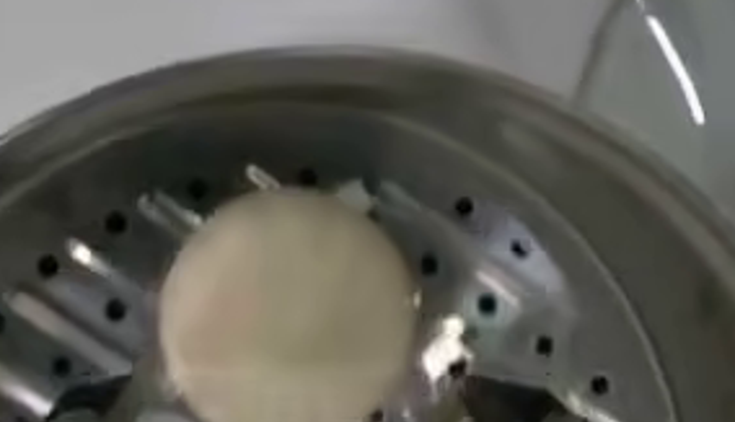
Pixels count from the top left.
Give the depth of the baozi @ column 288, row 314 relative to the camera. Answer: 24cm
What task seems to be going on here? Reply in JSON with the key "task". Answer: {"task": "placing a pale bun into a metal steamer or picking it up from there"}
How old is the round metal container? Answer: The photo can't show how old the metal container is.
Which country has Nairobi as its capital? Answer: Kenya
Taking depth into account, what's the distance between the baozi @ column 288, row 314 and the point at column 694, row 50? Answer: 33cm
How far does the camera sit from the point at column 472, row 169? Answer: 29cm
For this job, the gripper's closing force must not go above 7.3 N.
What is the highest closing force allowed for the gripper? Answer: The gripper's closing force is limited to 7.3 N.
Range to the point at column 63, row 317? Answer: 25cm
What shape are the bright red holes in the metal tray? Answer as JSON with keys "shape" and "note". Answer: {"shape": "round", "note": "The holes look black, not bright red."}
